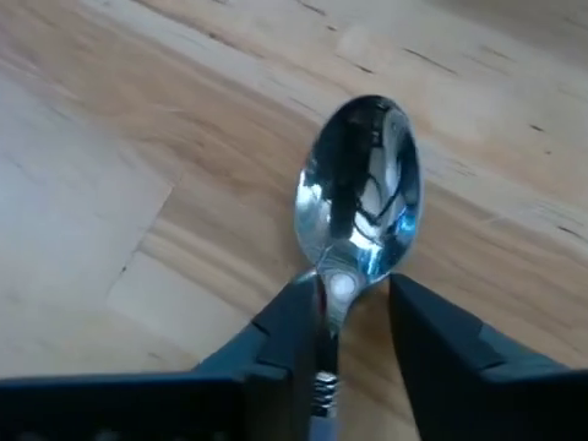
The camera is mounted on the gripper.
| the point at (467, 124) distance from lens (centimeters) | 11.6 |
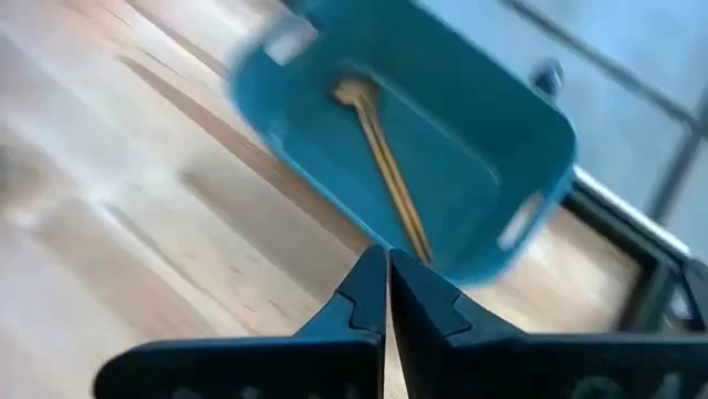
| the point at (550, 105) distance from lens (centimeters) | 22.9 |
